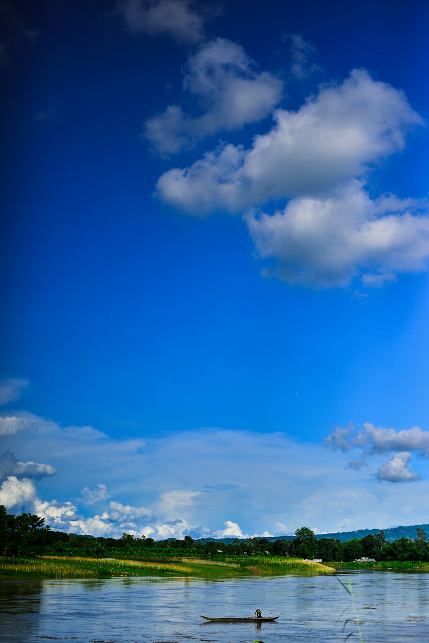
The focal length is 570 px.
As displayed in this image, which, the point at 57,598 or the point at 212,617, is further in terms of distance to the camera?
the point at 57,598

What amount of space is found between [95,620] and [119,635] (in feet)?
22.9

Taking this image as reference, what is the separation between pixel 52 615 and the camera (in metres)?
42.2

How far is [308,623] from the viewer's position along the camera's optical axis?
4328 centimetres

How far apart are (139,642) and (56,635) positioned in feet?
17.5

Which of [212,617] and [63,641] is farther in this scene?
[212,617]

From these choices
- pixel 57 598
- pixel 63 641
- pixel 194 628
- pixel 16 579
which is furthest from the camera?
pixel 16 579

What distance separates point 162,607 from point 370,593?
3636 cm

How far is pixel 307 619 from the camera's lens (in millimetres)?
46000

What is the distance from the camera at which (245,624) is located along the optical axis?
41781mm

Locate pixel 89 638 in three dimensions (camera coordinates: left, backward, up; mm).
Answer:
(7360, -33750, -18620)

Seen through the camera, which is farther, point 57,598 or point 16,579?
point 16,579

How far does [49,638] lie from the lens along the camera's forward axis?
108 feet

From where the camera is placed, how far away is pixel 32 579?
7681 cm

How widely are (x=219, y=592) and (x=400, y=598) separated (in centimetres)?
2134

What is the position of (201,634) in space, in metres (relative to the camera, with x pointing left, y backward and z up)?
(0.83, -36.50, -19.89)

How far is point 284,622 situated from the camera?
43.6 metres

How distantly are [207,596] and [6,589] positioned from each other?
2135 centimetres

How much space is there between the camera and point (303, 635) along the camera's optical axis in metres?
37.0

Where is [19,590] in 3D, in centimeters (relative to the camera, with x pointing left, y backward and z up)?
(2017, -5919, -2774)

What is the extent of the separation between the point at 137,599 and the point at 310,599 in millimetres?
19813

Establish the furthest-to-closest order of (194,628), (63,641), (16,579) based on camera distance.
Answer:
(16,579) → (194,628) → (63,641)

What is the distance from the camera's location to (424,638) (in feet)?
119
